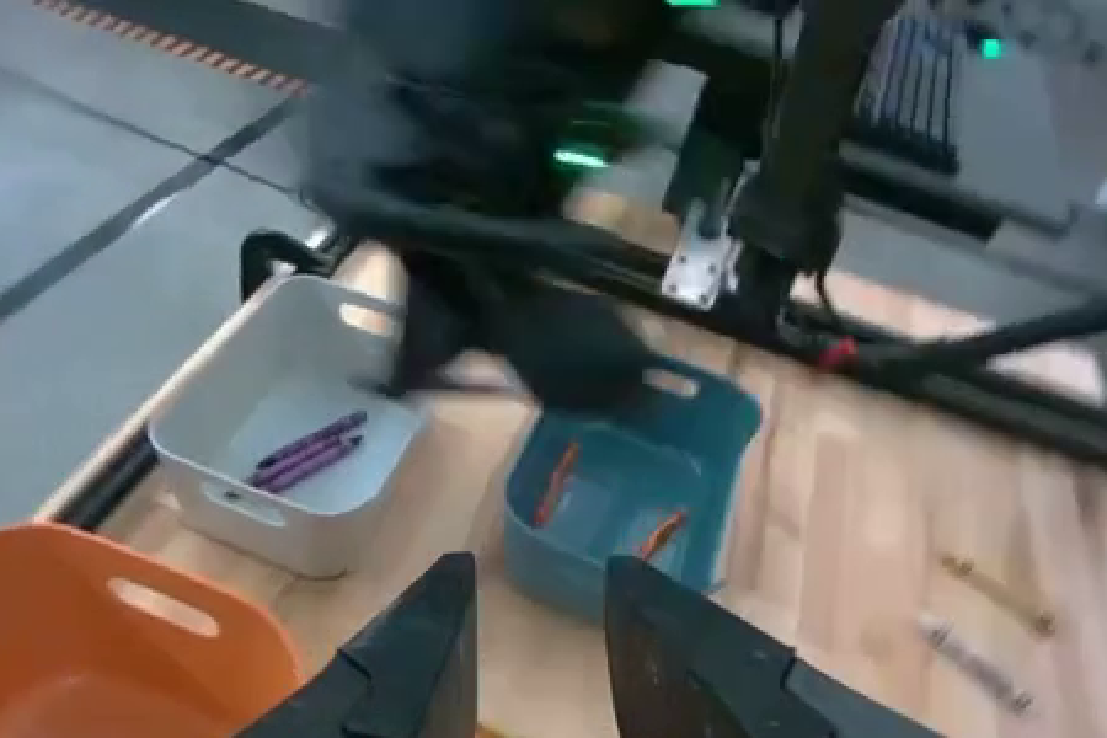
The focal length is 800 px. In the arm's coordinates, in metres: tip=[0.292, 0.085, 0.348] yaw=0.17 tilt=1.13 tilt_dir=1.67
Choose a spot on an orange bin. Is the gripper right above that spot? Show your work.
Orange bin: pixel (47, 648)
Where the gripper would land: below the picture
Gap right in the picture ≈ -0.196 m
Gap up in the picture ≈ 0.155 m
Picture right, in the arm's axes = (cos(yaw), sin(yaw)) = (cos(0.17), sin(0.17)) = (0.986, 0.169)
Picture up, in the arm's axes = (-sin(yaw), cos(yaw)) = (-0.169, 0.986)
Move = gap right × picture right + gap up × picture up = -0.196 × (0.986, 0.169) + 0.155 × (-0.169, 0.986) = (-0.219, 0.120) m
Target = tip + move = (0.292, 0.085) + (-0.219, 0.120) = (0.073, 0.205) m
Length of the move = √((-0.219)² + 0.120²) = 0.250 m
Lined up (within 0.02 m)? 0.250 ≥ 0.02, so no
